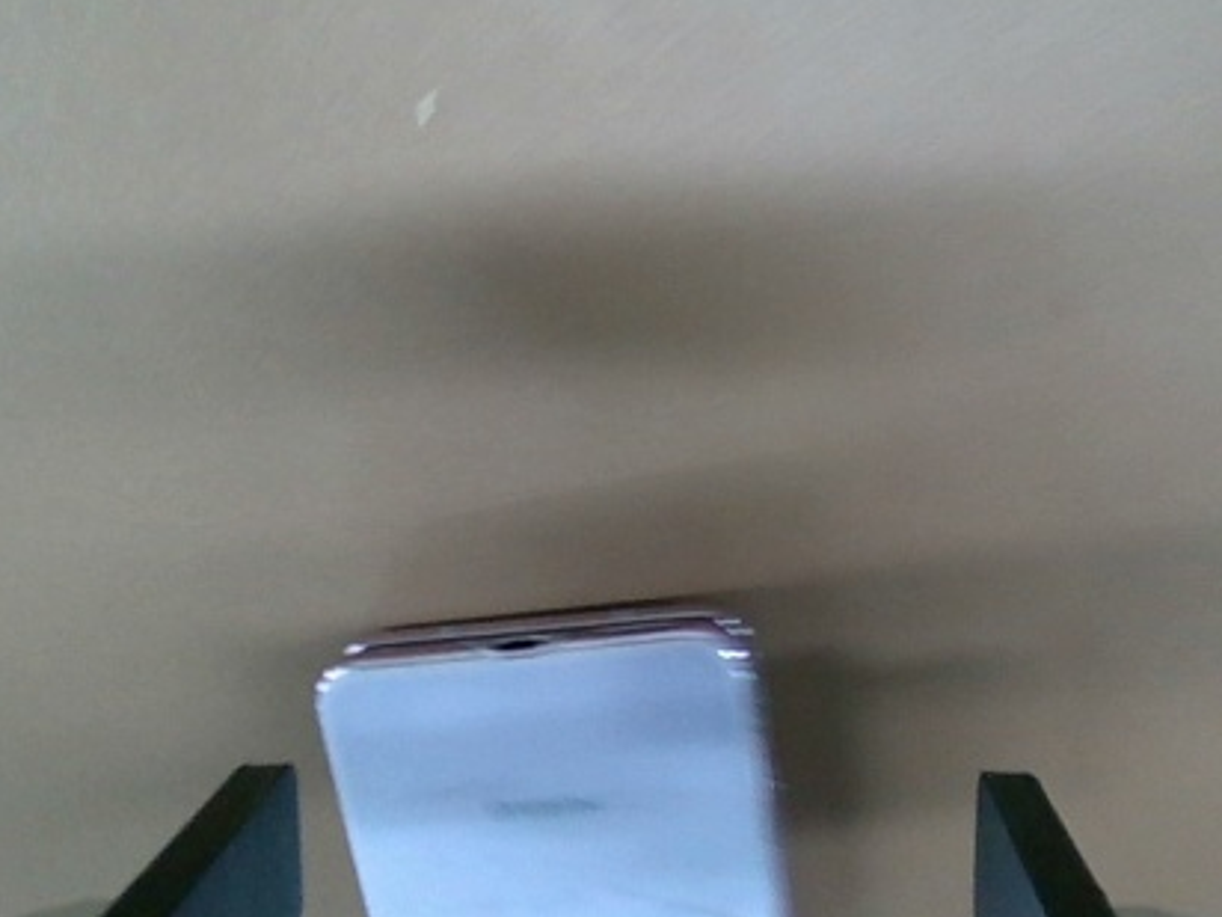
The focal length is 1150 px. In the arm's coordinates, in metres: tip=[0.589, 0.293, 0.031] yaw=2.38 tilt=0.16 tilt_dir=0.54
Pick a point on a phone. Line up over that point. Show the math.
Phone: at (562, 841)
Where the gripper would land: (655, 707)
Offset right in the image ≈ -0.017 m
Offset up in the image ≈ -0.027 m
Image right, in the arm's axes = (cos(yaw), sin(yaw)) = (cos(2.38), sin(2.38)) = (-0.724, 0.690)
Image up, in the arm's axes = (-sin(yaw), cos(yaw)) = (-0.690, -0.724)
Move = offset right × image right + offset up × image up = -0.017 × (-0.724, 0.690) + (-0.027) × (-0.690, -0.724) = (0.031, 0.008) m
Target = tip + move = (0.589, 0.293) + (0.031, 0.008) = (0.620, 0.301) m
Length of the move = √(0.031² + 0.008²) = 0.032 m
Lined up to begin with (within 0.02 m)? 0.032 ≥ 0.02, so no
